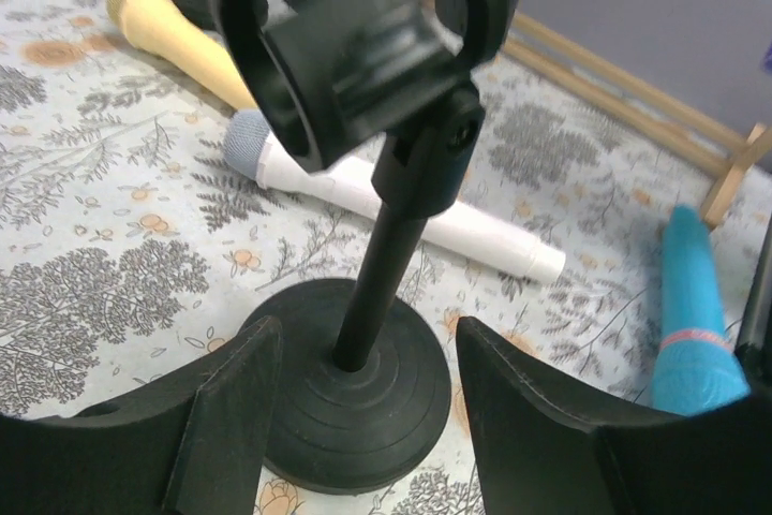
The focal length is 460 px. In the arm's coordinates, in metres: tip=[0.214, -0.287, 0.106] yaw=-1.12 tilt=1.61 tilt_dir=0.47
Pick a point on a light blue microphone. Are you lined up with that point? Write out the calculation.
Light blue microphone: at (698, 374)
Going straight down, the gripper lands at: (370, 320)
Gap right in the picture: about 0.191 m
Gap up in the picture: about 0.033 m, after correcting for the viewing angle (in raw pixels, the point is below the landing spot)
Picture right, in the arm's axes = (cos(yaw), sin(yaw)) = (cos(-1.12), sin(-1.12)) = (0.436, -0.900)
Picture up, in the arm's axes = (-sin(yaw), cos(yaw)) = (0.900, 0.436)
Move = gap right * picture right + gap up * picture up = 0.191 * (0.436, -0.900) + 0.033 * (0.900, 0.436) = (0.113, -0.158) m
New position = tip + move = (0.214, -0.287) + (0.113, -0.158) = (0.327, -0.445) m
Length of the move = sqrt(0.113^2 + (-0.158)^2) = 0.194 m
Lined up (within 0.02 m)? 0.194 >= 0.02, so no
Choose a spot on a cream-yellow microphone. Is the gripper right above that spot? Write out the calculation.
Cream-yellow microphone: at (159, 31)
Going straight down, the gripper lands at: (370, 320)
Gap right in the picture: about -0.160 m
Gap up in the picture: about 0.282 m
Picture right, in the arm's axes = (cos(yaw), sin(yaw)) = (cos(-1.12), sin(-1.12)) = (0.436, -0.900)
Picture up, in the arm's axes = (-sin(yaw), cos(yaw)) = (0.900, 0.436)
Move = gap right * picture right + gap up * picture up = -0.160 * (0.436, -0.900) + 0.282 * (0.900, 0.436) = (0.184, 0.267) m
New position = tip + move = (0.214, -0.287) + (0.184, 0.267) = (0.398, -0.020) m
Length of the move = sqrt(0.184^2 + 0.267^2) = 0.324 m
Lined up (within 0.02 m)? 0.324 >= 0.02, so no
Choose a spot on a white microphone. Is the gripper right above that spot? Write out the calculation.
White microphone: at (471, 233)
Going straight down, the gripper lands at: (370, 320)
Gap right in the picture: about 0.079 m
Gap up in the picture: about 0.127 m
Picture right, in the arm's axes = (cos(yaw), sin(yaw)) = (cos(-1.12), sin(-1.12)) = (0.436, -0.900)
Picture up, in the arm's axes = (-sin(yaw), cos(yaw)) = (0.900, 0.436)
Move = gap right * picture right + gap up * picture up = 0.079 * (0.436, -0.900) + 0.127 * (0.900, 0.436) = (0.149, -0.016) m
New position = tip + move = (0.214, -0.287) + (0.149, -0.016) = (0.363, -0.303) m
Length of the move = sqrt(0.149^2 + (-0.016)^2) = 0.150 m
Lined up (within 0.02 m)? 0.150 >= 0.02, so no
